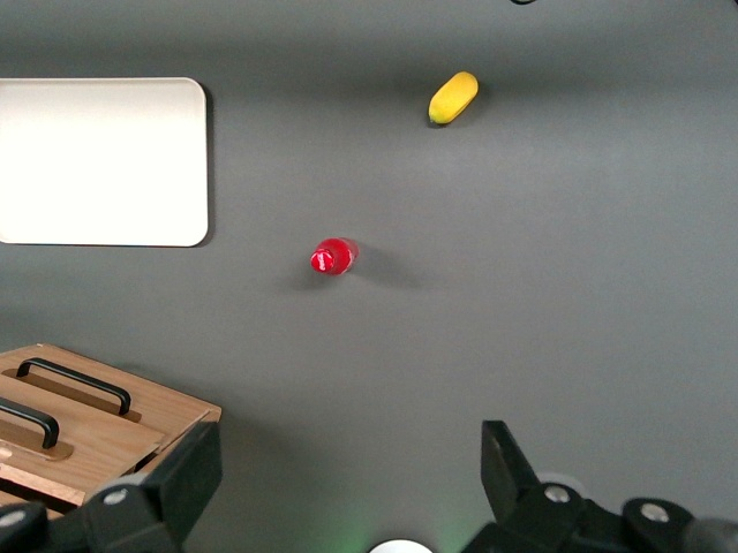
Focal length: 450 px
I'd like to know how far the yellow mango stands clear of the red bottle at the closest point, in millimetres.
217mm
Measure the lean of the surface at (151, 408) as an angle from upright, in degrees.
2 deg
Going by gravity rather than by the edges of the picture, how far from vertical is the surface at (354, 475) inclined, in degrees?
90 deg
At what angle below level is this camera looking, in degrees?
83 deg
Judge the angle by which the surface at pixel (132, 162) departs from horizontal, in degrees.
1 deg
